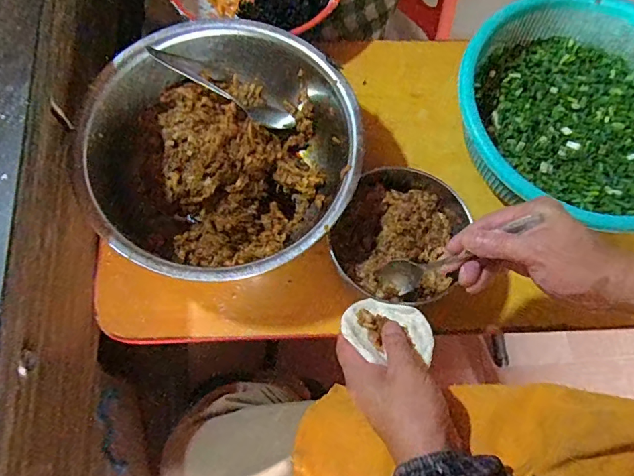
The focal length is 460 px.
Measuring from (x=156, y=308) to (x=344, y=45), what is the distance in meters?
0.426

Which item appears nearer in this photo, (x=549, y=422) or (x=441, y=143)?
(x=549, y=422)

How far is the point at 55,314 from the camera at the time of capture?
42.6 cm

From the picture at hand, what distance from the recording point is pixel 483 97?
541 millimetres

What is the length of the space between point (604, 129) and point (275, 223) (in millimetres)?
411

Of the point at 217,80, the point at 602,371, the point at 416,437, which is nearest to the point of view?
the point at 416,437

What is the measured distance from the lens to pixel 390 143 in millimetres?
592

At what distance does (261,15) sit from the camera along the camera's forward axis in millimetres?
602

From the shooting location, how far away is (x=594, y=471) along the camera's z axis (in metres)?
0.328

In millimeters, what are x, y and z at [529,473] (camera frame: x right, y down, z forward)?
(153, 170, 334)

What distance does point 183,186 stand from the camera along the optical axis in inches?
20.23

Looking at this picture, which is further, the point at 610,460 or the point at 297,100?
the point at 297,100

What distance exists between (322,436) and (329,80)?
0.355 meters

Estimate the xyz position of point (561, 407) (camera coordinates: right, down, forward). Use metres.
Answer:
(0.192, 0.133, 0.365)

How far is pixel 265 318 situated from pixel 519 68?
0.425 m

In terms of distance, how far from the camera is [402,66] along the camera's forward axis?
62.4 cm

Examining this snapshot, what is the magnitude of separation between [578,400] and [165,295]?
1.331ft

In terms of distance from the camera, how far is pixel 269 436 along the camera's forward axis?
0.432m

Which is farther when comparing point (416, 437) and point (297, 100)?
point (297, 100)

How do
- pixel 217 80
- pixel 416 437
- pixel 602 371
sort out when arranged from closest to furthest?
pixel 416 437 < pixel 217 80 < pixel 602 371

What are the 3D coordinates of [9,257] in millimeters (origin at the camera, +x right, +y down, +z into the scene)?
(-225, 14, 339)

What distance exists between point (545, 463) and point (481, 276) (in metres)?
0.146

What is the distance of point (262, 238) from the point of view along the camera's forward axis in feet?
1.659
